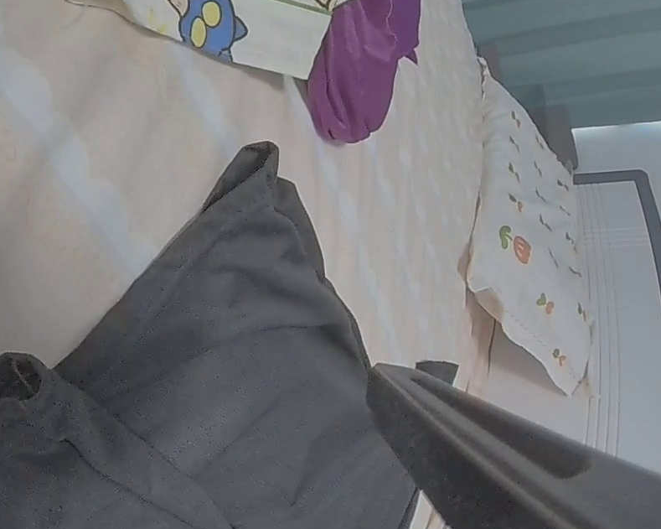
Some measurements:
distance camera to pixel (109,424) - 0.139 meters
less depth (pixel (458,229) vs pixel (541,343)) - Pixel (458,229)
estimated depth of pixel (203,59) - 0.183 meters
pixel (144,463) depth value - 0.154 meters
